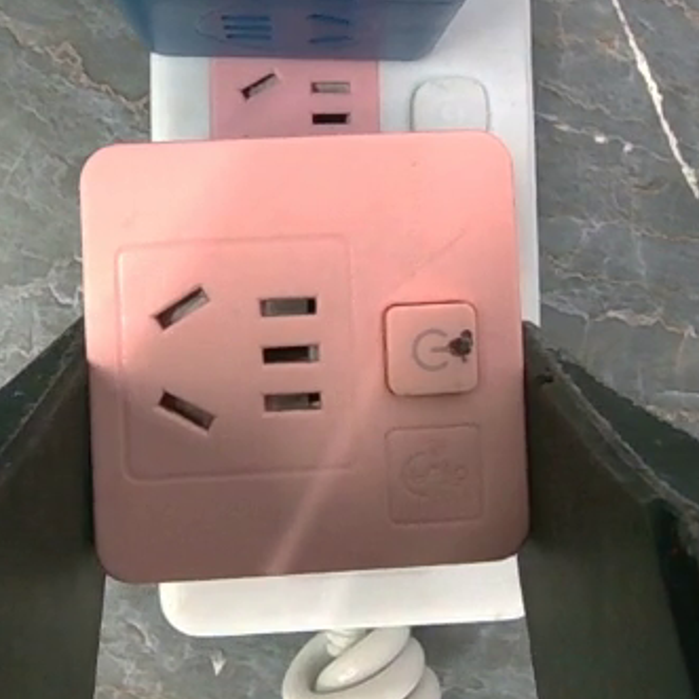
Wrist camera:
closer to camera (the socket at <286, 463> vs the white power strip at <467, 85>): socket
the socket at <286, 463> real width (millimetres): 57
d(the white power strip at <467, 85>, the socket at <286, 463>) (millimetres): 95
